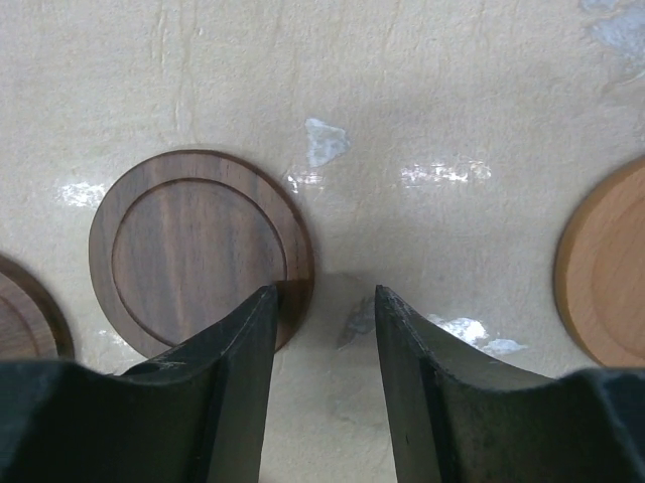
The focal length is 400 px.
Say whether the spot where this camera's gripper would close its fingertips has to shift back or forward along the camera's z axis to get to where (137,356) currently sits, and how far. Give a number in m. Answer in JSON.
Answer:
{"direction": "forward", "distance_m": 0.019}

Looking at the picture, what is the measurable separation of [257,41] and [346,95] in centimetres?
3.8

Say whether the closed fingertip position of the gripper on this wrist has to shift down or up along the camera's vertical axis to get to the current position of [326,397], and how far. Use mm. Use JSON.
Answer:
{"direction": "down", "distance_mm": 45}

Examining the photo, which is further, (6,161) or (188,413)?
(6,161)

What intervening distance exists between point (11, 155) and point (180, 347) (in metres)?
0.130

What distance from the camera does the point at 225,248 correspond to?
152 millimetres

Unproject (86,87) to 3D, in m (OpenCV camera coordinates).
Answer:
(-0.094, -0.062, 0.150)

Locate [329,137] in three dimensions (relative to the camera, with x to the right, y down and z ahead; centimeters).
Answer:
(-0.1, -4.1, 14.7)

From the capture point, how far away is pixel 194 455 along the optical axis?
2.48 inches

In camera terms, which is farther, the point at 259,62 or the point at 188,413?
the point at 259,62

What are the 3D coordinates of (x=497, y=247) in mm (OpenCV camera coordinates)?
(63, 0, 150)

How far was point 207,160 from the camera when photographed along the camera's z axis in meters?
0.148

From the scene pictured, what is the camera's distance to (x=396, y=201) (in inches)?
5.89

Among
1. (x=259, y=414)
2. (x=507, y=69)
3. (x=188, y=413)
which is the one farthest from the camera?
(x=507, y=69)

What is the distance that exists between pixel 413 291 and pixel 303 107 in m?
0.081

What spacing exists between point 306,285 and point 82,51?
123 mm

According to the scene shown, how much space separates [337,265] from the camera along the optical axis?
154 mm

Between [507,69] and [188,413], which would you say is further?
[507,69]

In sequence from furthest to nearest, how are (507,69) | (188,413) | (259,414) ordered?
(507,69) > (259,414) > (188,413)

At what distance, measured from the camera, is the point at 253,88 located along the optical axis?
0.479 ft

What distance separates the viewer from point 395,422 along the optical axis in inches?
4.19

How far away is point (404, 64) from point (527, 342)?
0.116 metres

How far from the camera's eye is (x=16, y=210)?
16.1 centimetres

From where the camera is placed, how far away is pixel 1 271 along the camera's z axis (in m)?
0.158

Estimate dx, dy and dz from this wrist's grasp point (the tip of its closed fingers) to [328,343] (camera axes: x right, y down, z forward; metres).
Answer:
(0.000, 0.020, 0.009)

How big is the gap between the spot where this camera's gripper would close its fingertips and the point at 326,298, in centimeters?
0.6

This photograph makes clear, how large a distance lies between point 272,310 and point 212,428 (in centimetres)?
6.4
